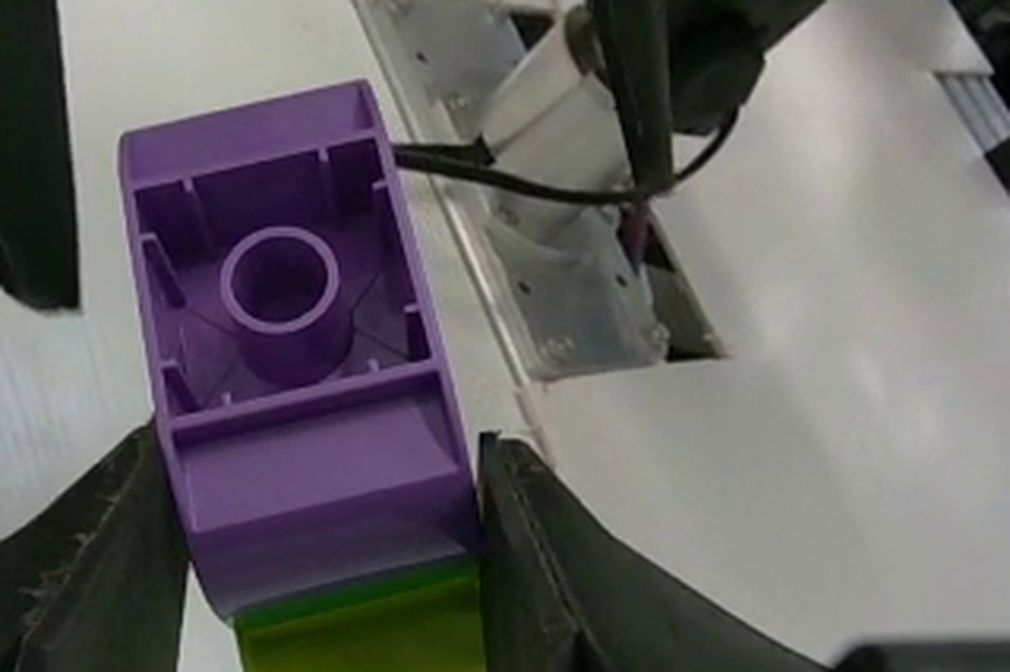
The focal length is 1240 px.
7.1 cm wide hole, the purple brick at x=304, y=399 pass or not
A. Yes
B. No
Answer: A. Yes
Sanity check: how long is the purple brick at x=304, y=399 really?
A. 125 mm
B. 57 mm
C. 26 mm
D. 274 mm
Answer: B. 57 mm
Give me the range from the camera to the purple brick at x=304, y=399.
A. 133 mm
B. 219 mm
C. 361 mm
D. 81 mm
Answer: A. 133 mm
